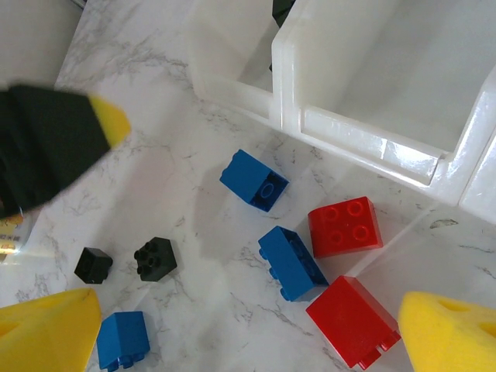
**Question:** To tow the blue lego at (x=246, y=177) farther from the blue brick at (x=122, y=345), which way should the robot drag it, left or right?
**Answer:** right

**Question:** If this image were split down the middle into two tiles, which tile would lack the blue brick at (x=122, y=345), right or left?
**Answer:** right

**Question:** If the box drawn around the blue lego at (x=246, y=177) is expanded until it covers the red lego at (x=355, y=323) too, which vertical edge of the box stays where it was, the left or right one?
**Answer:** left

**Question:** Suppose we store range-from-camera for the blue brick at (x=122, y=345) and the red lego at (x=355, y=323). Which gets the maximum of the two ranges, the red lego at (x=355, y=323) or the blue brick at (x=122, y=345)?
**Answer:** the blue brick

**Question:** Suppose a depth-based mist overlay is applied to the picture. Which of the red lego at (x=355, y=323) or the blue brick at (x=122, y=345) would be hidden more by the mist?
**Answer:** the blue brick

